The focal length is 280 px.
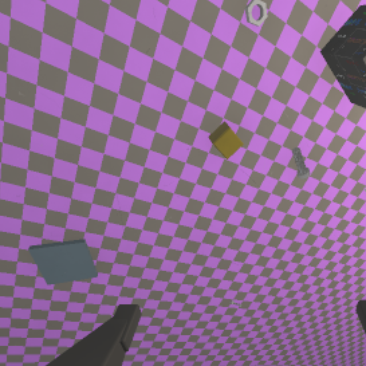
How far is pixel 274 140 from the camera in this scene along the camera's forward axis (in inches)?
15.09

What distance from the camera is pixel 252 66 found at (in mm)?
345

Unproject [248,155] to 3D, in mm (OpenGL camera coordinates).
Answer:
(96, 34, -390)

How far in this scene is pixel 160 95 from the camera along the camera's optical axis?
351 millimetres

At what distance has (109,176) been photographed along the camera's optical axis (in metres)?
0.384

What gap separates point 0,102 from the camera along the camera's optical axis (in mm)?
343

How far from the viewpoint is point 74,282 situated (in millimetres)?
448

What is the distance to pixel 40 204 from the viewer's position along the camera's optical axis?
1.284ft

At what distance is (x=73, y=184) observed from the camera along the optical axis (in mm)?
384

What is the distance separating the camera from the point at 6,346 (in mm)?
489
